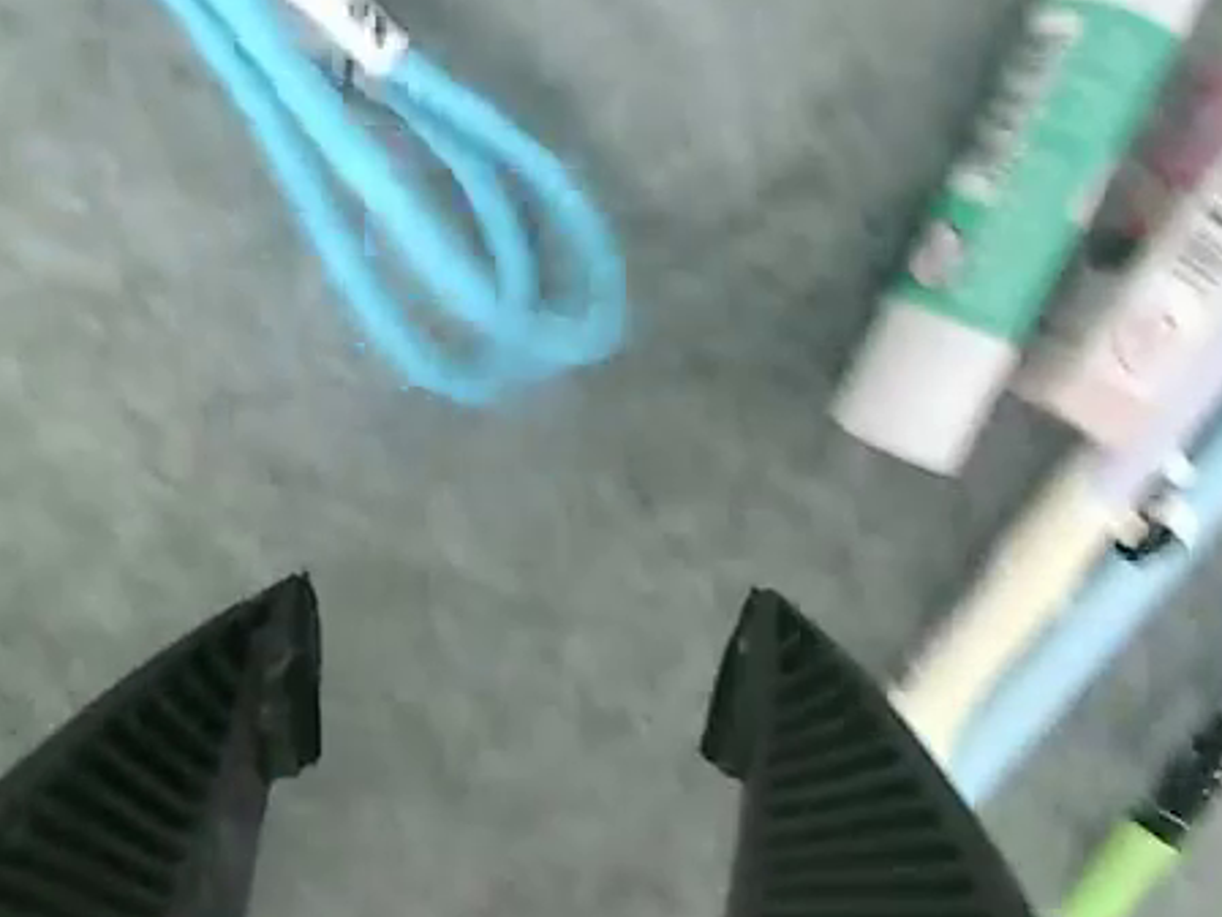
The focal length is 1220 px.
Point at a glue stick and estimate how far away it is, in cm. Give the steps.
Location: (1021, 186)
Endpoints: (964, 154), (1093, 218)
Span in pixels = √((1093 − 964)² + (218 − 154)²) = 144 px
True span ≈ 2.1 cm
Distance from the camera = focal length × true span ÷ span in pixels = 1220 × 2.1 ÷ 144 = 17.8 cm
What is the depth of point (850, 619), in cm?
21.5
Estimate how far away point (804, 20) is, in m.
0.187
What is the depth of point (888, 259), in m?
0.198
